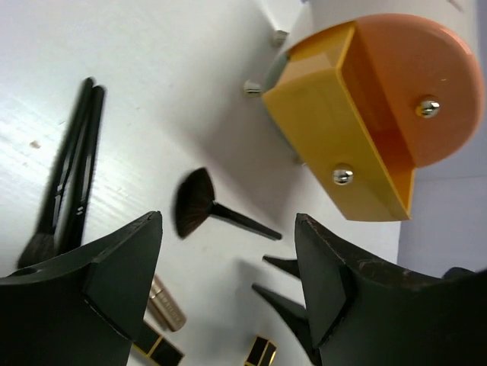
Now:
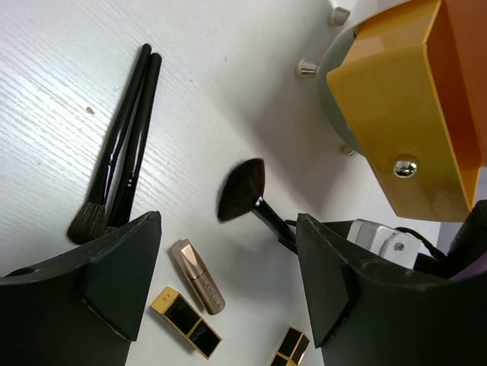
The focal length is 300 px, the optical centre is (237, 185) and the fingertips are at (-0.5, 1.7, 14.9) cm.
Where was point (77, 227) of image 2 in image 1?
[27, 259]
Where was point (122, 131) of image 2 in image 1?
[70, 162]
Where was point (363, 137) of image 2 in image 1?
[303, 150]
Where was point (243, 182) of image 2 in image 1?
[194, 197]
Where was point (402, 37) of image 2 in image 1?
[323, 60]
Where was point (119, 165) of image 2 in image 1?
[69, 194]
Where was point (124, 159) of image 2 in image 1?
[74, 188]
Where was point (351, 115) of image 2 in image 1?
[290, 131]
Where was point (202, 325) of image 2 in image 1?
[163, 343]
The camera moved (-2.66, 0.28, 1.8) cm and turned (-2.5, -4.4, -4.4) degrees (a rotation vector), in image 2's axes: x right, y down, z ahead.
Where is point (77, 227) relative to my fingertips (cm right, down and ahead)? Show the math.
In image 1: (27, 259)
Lens distortion: small, but the point shifts too little to triangulate reliably
Depth ≈ 21.9 cm
Right of the camera = (x - centre x) * depth / focal length = (77 - 237) * 21.9 / 300 = -11.7 cm
Down from the camera = (y - centre y) * depth / focal length = (227 - 185) * 21.9 / 300 = 3.1 cm
Offset = (right, down, depth) - fingertips = (-11.7, 3.1, 21.9) - (-0.5, 1.7, 14.9) = (-11.2, 1.4, 7.0) cm
Between the fingers? no
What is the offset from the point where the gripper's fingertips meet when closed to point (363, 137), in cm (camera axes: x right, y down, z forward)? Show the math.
In image 1: (303, 150)
Lens distortion: small
With the camera's turn undone = (303, 150) rotated by (2.5, 4.4, 4.4) degrees = (331, 142)
Parallax in x = 331 - 363 = -32 px
Pixels from centre = 331 - 237 = 94 px
Depth = (focal length * move right - pixels from centre * move ahead) / parallax = (300 * (-2.66) - 94 * 1.8) / (-32) = (-798 - 169.2) / (-32) = -967.2 / (-32) = 30.2 cm
Right of the camera = (x - centre x) * depth / focal length = (363 - 237) * 30.2 / 300 = 12.7 cm
Down from the camera = (y - centre y) * depth / focal length = (137 - 185) * 30.2 / 300 = -4.8 cm
Offset = (right, down, depth) - fingertips = (12.7, -4.8, 30.2) - (-0.5, 1.7, 14.9) = (13.2, -6.5, 15.3) cm
Between the fingers? no
